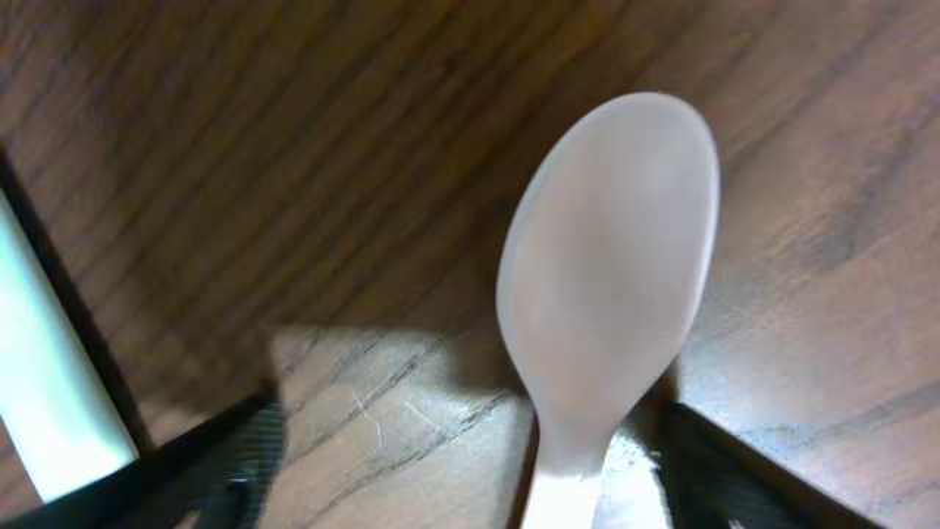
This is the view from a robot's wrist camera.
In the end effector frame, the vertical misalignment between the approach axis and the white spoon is 3.6cm up.
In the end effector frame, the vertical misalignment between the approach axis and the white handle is 1.7cm up.
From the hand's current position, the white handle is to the left.
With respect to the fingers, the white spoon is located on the right.
